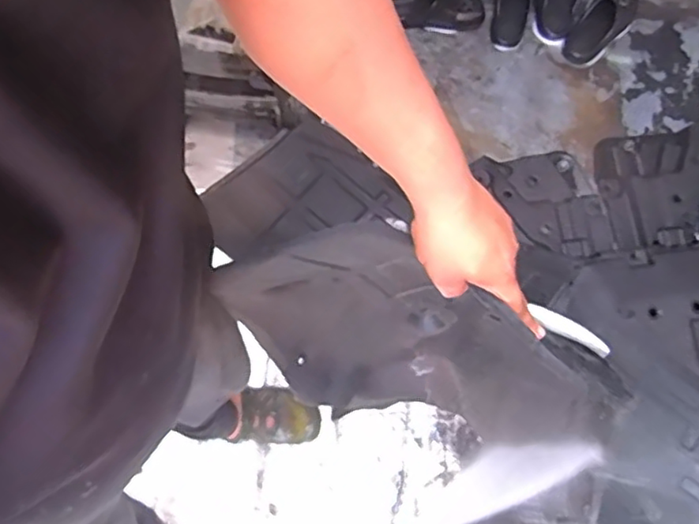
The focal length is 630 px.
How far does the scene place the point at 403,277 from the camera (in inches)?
30.87

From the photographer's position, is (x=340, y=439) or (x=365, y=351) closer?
(x=365, y=351)

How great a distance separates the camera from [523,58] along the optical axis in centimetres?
164.6

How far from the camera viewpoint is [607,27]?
160.1 centimetres

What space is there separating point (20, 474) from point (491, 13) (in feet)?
5.48

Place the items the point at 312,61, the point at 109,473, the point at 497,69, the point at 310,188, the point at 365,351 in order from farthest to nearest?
the point at 497,69
the point at 310,188
the point at 365,351
the point at 312,61
the point at 109,473

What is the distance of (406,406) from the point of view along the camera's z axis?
1.32 meters

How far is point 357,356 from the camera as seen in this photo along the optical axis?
0.94 m

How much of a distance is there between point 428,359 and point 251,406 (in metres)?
0.43

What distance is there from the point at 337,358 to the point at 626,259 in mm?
780

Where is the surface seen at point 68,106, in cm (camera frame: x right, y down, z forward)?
(-9.7, -5.4, 21.6)

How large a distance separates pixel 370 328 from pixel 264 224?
0.60 meters

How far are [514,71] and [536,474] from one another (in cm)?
98.4

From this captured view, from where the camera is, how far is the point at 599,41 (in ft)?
5.25

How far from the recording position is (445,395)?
1.05 meters

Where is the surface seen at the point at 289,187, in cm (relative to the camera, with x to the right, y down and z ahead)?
(-13.9, -17.3, 145.4)

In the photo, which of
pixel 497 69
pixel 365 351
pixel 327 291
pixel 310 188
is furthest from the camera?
pixel 497 69

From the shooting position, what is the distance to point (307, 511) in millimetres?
1264

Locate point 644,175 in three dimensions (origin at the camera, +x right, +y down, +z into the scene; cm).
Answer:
(70.9, -20.8, 150.6)

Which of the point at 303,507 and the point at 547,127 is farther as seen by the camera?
the point at 547,127

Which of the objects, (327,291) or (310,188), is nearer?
(327,291)

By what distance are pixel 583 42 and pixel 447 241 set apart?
1353 mm

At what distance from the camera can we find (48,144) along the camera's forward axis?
19.8 centimetres
